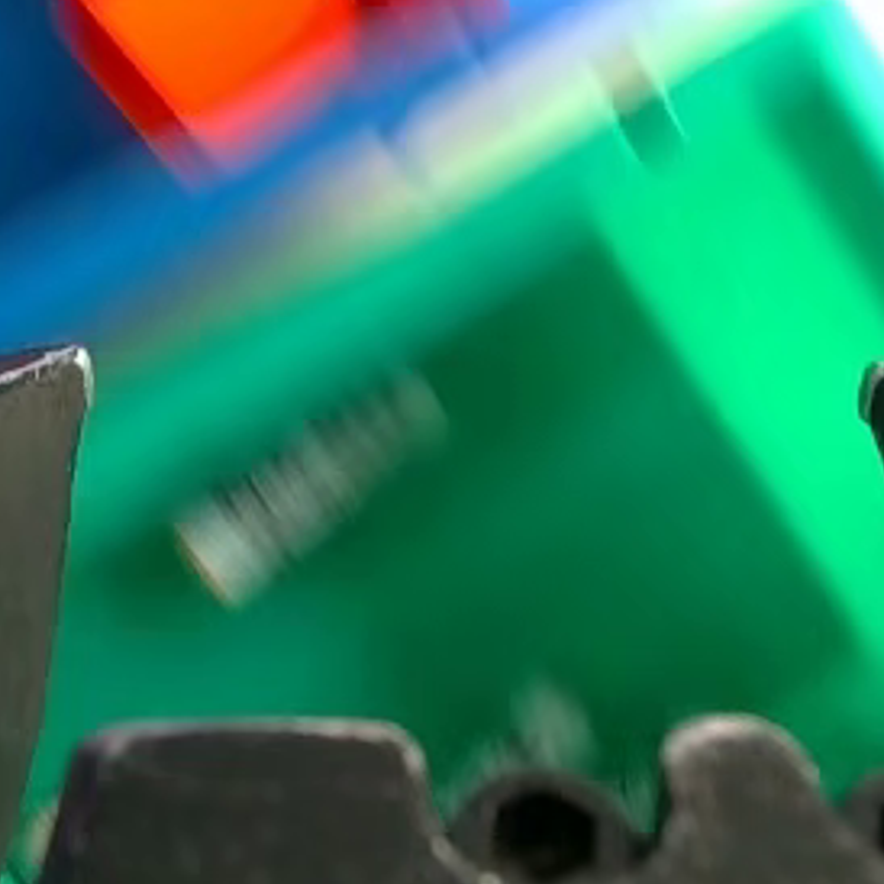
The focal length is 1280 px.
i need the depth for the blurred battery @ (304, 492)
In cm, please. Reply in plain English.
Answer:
Roughly 18.6 cm.
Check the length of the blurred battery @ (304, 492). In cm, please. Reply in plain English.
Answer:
Roughly 4.4 cm.
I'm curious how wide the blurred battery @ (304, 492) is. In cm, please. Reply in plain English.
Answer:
The blurred battery @ (304, 492): about 1.5 cm.
